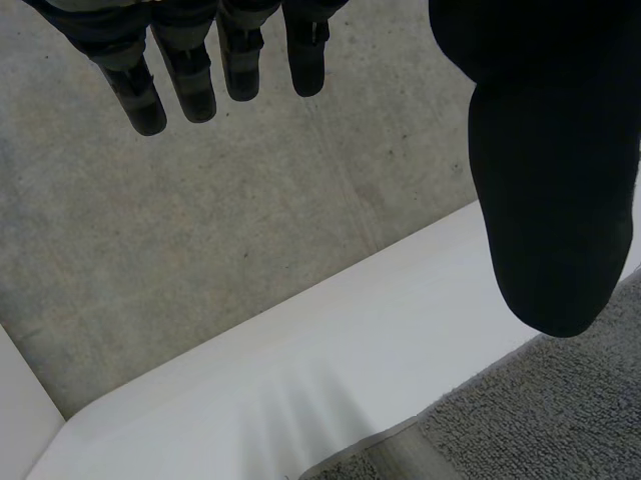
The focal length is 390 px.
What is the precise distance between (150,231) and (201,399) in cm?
27.4

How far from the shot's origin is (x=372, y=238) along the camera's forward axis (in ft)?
2.328

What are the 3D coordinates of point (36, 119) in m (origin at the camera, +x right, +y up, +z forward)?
(-0.409, 0.178, 0.559)

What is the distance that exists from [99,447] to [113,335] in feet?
0.592

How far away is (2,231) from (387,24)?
68.9 centimetres

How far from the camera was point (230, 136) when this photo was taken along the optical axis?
0.630 m

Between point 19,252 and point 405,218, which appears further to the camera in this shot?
point 405,218

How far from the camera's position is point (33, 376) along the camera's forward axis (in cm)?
57.4

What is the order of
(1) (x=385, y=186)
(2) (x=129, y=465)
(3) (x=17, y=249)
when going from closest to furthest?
(2) (x=129, y=465) < (3) (x=17, y=249) < (1) (x=385, y=186)

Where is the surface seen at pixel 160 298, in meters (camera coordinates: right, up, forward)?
(-0.256, -0.088, 0.625)

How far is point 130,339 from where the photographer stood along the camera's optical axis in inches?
24.39

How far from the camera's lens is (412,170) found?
0.717 m

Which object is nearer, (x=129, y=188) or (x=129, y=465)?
(x=129, y=465)

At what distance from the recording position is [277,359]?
504 mm

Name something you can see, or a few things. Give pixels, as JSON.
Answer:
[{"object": "towel", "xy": [561, 421]}]

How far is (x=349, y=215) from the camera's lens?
0.694 m

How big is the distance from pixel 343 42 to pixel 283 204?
293mm

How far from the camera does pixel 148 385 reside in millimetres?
581
